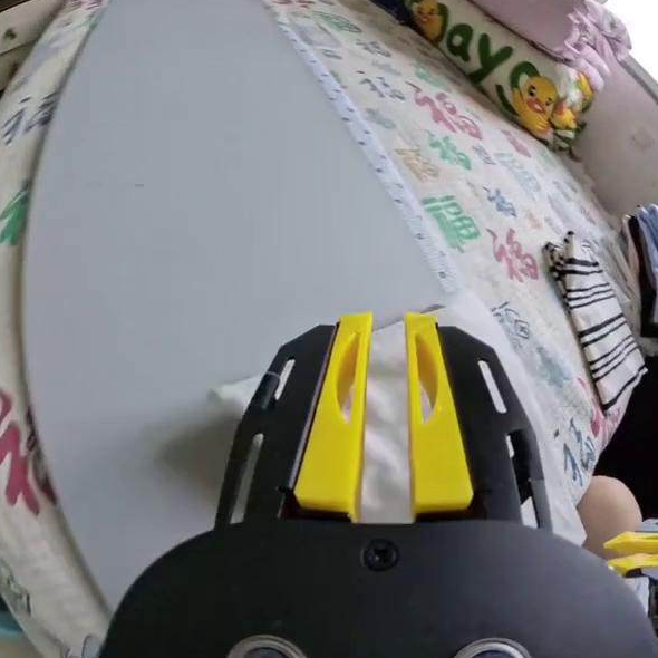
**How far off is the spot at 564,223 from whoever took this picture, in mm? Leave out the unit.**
730

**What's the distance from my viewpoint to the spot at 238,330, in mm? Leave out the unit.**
315

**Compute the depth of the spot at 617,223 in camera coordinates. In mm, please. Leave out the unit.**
1068

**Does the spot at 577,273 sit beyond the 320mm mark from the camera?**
Yes

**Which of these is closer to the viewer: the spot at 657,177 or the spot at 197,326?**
spot at 197,326

